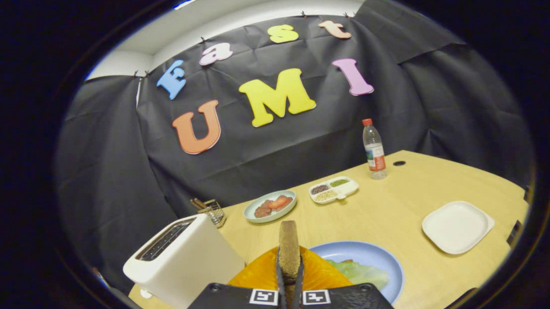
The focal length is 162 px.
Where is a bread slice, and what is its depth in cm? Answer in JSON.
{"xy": [289, 248], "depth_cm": 11.5}
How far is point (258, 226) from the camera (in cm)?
48.1
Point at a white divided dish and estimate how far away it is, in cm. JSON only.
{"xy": [333, 189], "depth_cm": 55.4}
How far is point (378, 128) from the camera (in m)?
0.820
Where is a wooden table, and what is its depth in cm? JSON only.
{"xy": [411, 193], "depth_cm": 36.2}
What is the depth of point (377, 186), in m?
0.493
